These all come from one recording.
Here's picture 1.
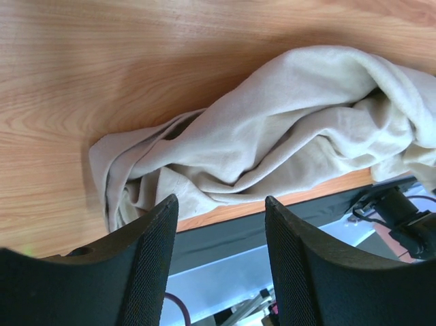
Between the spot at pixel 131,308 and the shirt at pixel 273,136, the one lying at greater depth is the shirt at pixel 273,136.
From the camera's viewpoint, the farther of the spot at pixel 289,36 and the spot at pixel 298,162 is the spot at pixel 298,162.
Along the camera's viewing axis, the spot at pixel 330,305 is 6.0 centimetres out.
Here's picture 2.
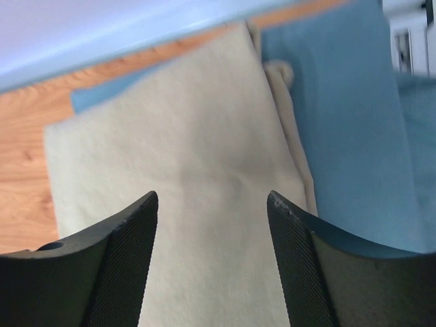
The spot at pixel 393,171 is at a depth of 14.5 centimetres.
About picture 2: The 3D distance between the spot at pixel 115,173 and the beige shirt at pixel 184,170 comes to 6.7 centimetres.
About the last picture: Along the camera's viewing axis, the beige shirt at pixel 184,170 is 18.3 centimetres out.
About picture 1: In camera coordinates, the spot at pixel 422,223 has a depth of 46.7 centimetres.
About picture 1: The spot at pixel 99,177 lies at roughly 16.7 centimetres from the camera.
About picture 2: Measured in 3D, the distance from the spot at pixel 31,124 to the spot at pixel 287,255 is 36.0 centimetres.
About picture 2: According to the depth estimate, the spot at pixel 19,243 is 35.7 centimetres from the camera.
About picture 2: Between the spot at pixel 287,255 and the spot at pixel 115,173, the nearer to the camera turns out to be the spot at pixel 287,255.
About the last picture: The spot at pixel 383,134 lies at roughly 14.5 centimetres from the camera.
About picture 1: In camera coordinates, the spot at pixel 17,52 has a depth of 11.7 centimetres.
